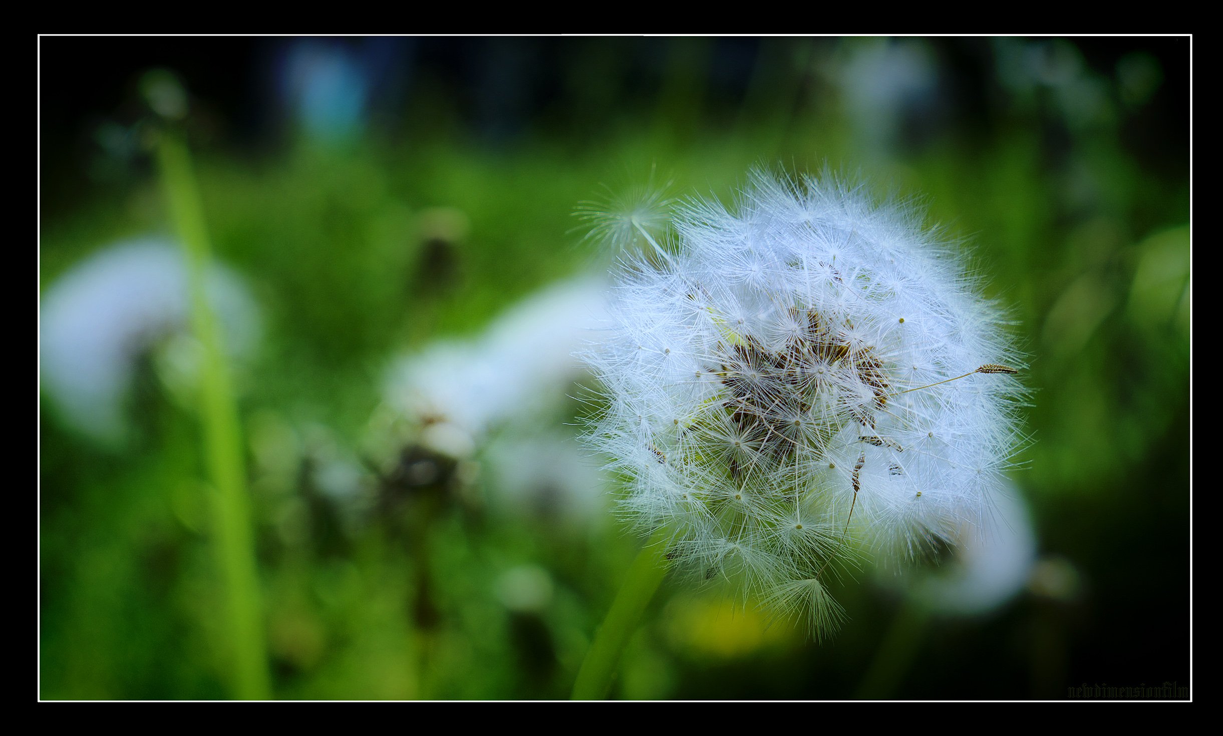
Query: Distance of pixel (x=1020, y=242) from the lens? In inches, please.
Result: 5.1
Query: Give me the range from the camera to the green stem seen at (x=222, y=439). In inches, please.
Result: 5.0
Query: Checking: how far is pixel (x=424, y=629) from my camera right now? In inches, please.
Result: 5.0
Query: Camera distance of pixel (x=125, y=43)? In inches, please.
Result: 4.8
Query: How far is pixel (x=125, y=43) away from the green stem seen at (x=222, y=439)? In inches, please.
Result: 2.2
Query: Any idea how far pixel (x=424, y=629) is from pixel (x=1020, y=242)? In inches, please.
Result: 4.0
